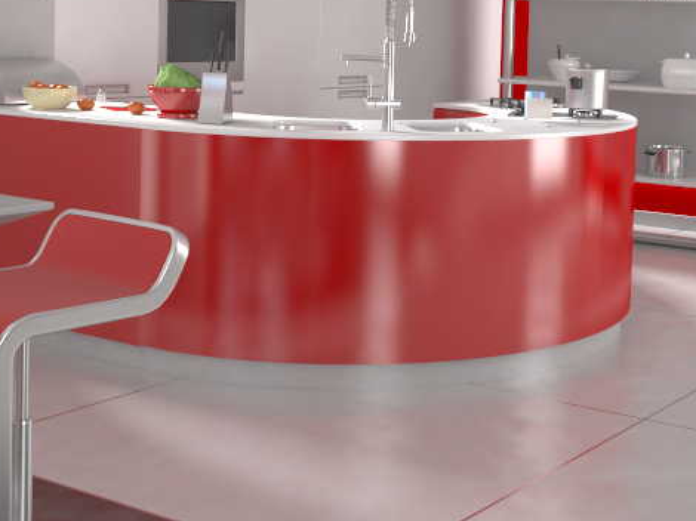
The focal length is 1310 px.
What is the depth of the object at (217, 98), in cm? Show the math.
Opposite edges: (218, 72), (214, 124)
True span ≈ 18.7 cm
Span in the image = √((218 - 214)² + (124 - 72)²) = 52 px
Depth = focal length × true span / span in the image = 1310 × 18.7 / 52 = 471.1 cm
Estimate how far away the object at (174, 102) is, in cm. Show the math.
Opposite edges: (149, 94), (200, 96)
True span ≈ 19.0 cm
Span in the image = √((200 - 149)² + (96 - 94)²) = 51 px
Depth = focal length × true span / span in the image = 1310 × 19.0 / 51 = 488.0 cm
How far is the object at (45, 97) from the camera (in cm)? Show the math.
Opposite edges: (23, 95), (76, 95)
True span ≈ 20.6 cm
Span in the image = 76 - 23 = 53 px
Depth = focal length × true span / span in the image = 1310 × 20.6 / 53 = 509.2 cm
